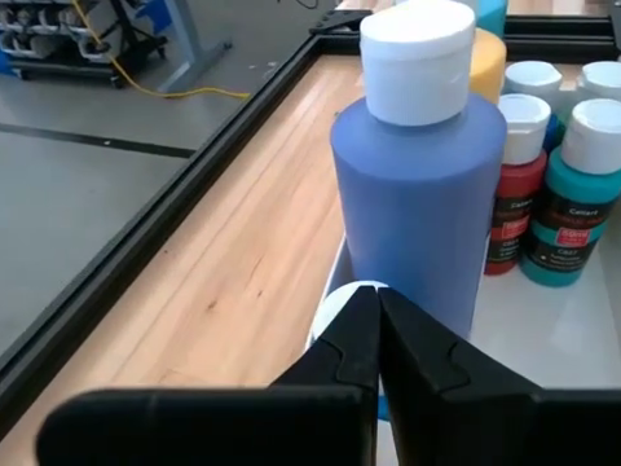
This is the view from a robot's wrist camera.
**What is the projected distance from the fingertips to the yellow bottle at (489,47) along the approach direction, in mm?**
63 millimetres

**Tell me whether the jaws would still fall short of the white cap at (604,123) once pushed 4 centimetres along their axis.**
yes

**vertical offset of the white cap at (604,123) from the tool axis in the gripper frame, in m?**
up by 0.041 metres

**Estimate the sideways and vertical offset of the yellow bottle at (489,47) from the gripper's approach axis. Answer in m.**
right by 0.042 metres / up by 0.068 metres

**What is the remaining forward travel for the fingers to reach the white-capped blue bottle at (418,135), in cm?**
1.3 centimetres

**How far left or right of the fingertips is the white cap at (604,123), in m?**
right by 0.098 metres

